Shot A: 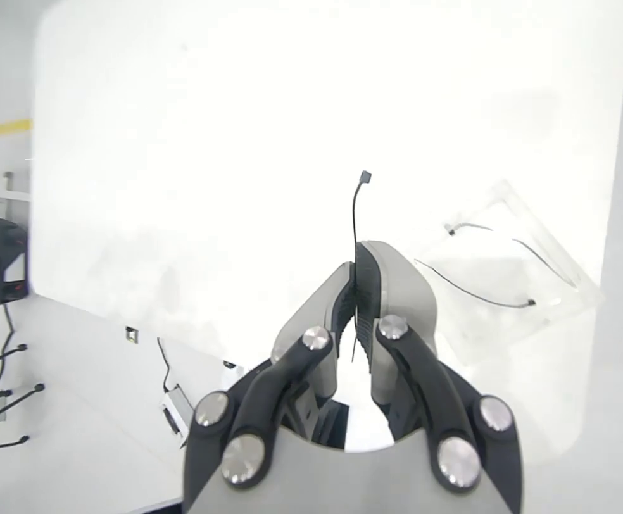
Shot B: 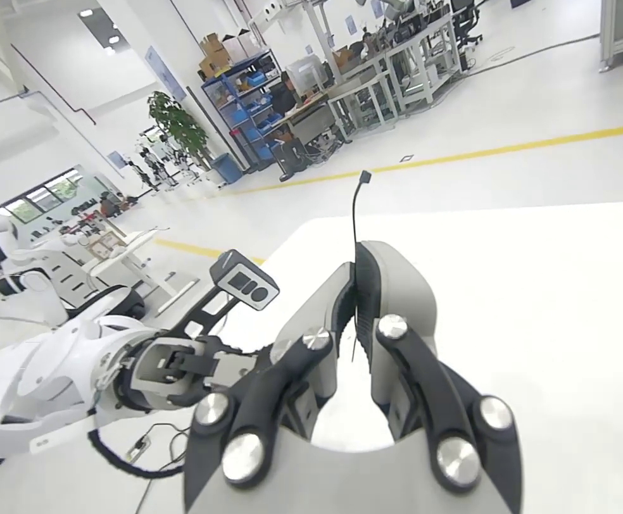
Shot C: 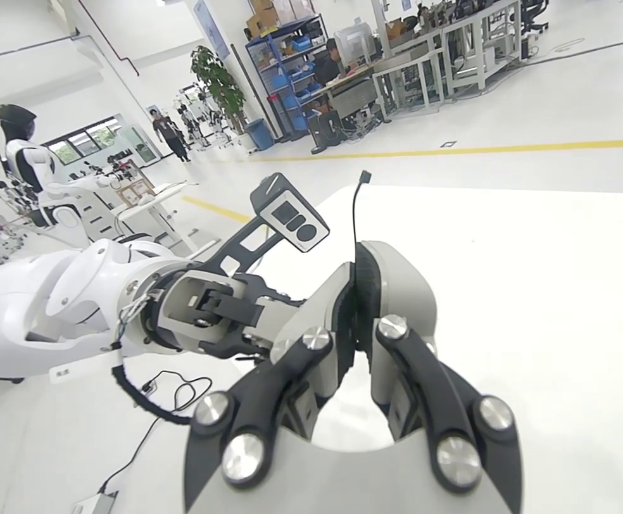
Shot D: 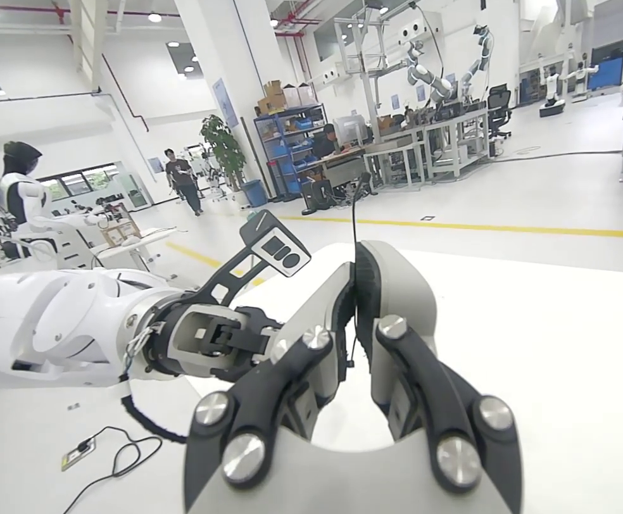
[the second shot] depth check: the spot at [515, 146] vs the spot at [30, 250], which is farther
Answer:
The spot at [30, 250]
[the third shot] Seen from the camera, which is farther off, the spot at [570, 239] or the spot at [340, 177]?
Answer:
The spot at [340, 177]
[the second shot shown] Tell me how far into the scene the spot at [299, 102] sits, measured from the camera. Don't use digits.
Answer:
Four hundred two centimetres
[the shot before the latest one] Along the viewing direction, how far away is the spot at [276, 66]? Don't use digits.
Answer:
Four hundred twenty-three centimetres
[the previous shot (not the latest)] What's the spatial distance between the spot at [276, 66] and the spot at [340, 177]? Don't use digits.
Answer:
Two hundred fifty centimetres
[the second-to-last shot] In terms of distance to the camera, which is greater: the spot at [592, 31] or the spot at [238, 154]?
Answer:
The spot at [238, 154]
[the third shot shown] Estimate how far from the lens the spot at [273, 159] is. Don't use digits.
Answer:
Four hundred fifty-two centimetres
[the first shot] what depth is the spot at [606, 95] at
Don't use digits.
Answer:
Sixteen centimetres
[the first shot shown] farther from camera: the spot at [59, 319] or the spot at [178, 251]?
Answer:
The spot at [59, 319]
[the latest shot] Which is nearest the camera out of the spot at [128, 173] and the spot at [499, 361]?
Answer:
The spot at [499, 361]
